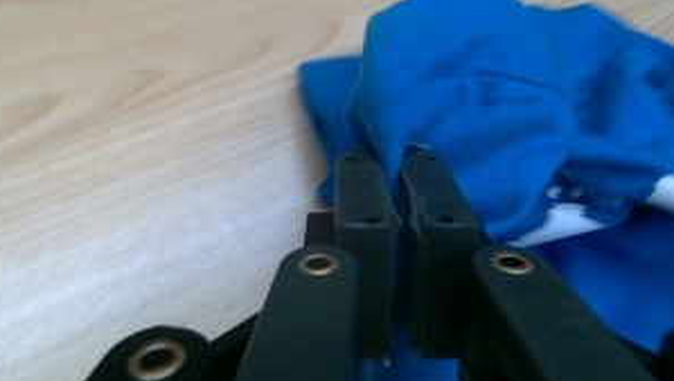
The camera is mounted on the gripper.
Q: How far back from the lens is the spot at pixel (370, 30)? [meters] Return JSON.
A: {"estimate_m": 0.162}
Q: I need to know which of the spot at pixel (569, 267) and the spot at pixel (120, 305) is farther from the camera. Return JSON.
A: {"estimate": "spot at pixel (569, 267)"}
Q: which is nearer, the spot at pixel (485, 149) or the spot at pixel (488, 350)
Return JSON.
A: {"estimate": "spot at pixel (488, 350)"}
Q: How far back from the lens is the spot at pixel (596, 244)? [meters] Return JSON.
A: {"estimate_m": 0.174}
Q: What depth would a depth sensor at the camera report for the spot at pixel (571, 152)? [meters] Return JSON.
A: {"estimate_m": 0.164}
